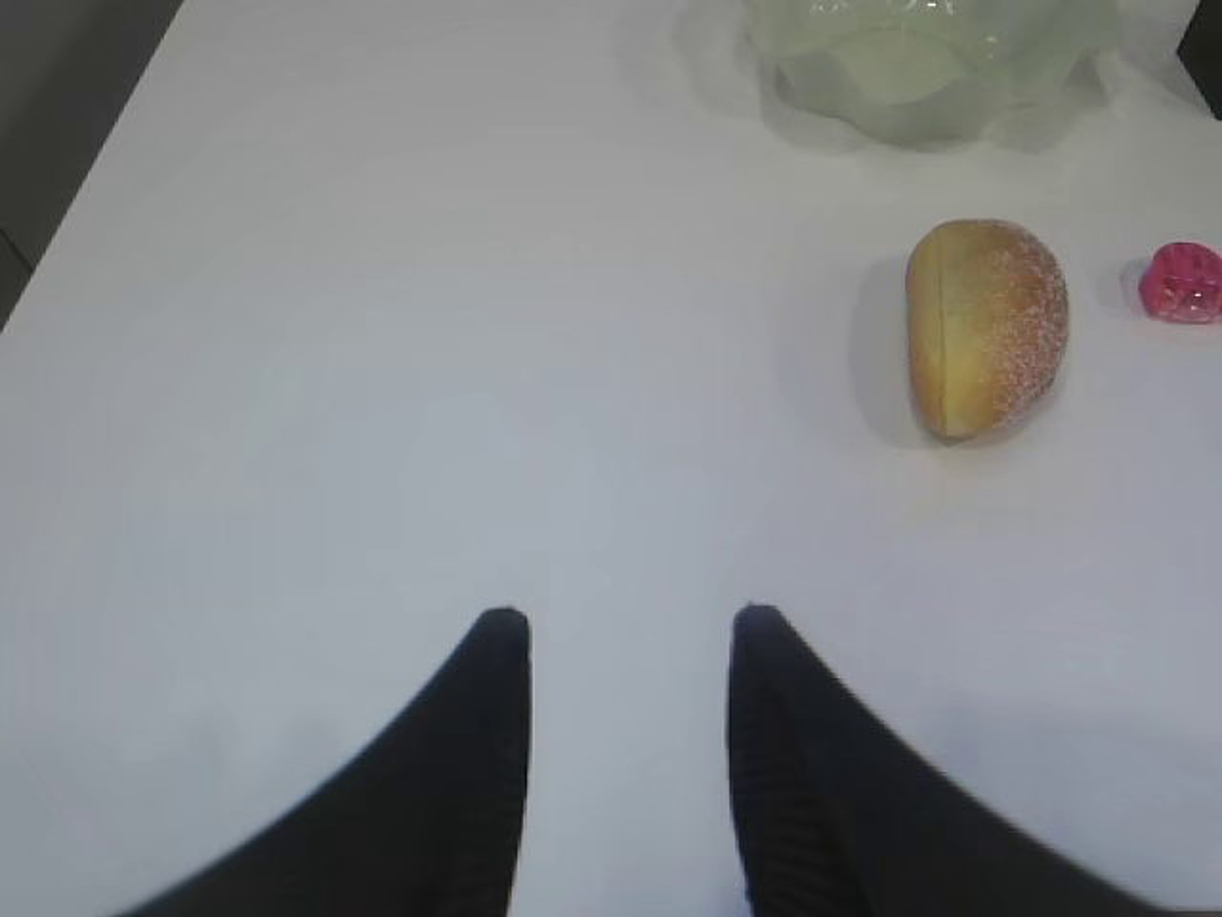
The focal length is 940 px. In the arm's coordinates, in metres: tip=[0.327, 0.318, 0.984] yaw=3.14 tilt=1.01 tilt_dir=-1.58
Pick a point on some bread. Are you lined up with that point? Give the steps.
Bread: pixel (984, 325)
Going straight down, the gripper lands: below the image
Offset right in the image ≈ 0.145 m
Offset up in the image ≈ 0.210 m
Image right, in the arm's axes = (cos(yaw), sin(yaw)) = (cos(3.14), sin(3.14)) = (-1.000, 0.002)
Image up, in the arm's axes = (-sin(yaw), cos(yaw)) = (-0.002, -1.000)
Move = offset right × image right + offset up × image up = 0.145 × (-1.000, 0.002) + 0.210 × (-0.002, -1.000) = (-0.145, -0.210) m
New position = tip + move = (0.327, 0.318) + (-0.145, -0.210) = (0.182, 0.108) m
Distance to move = √((-0.145)² + (-0.210)²) = 0.255 m
Lined up (within 0.02 m)? 0.255 ≥ 0.02, so no
